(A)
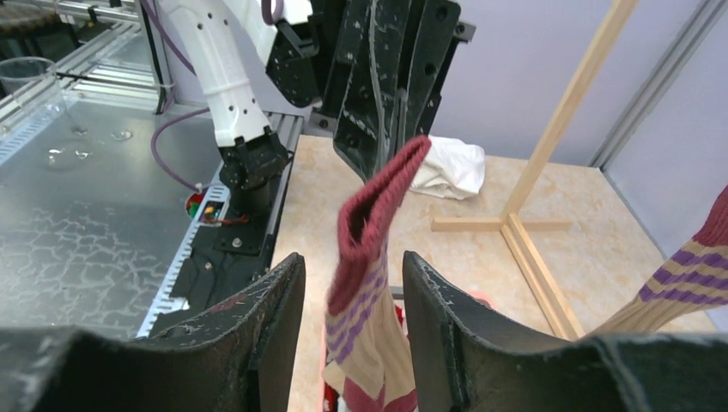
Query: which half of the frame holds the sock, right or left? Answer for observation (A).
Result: Right.
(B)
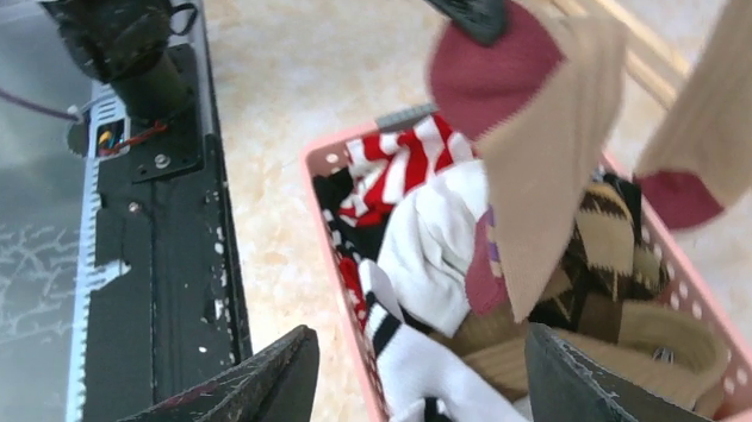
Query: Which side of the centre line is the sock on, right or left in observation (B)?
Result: Right.
